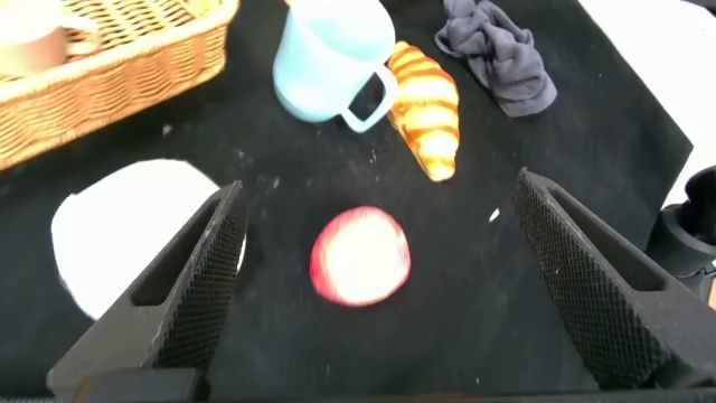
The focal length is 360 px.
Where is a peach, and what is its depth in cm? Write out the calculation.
Pixel: (360, 256)
Opposite edges: (311, 281), (404, 235)
Apparent size = √((404 − 311)² + (281 − 235)²) = 104 px
Actual size ≈ 7.4 cm
Depth = focal length × actual size ÷ apparent size = 360 × 7.4 ÷ 104 = 25.6 cm
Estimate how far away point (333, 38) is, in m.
0.29
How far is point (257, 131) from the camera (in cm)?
29.8
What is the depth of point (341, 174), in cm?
31.7
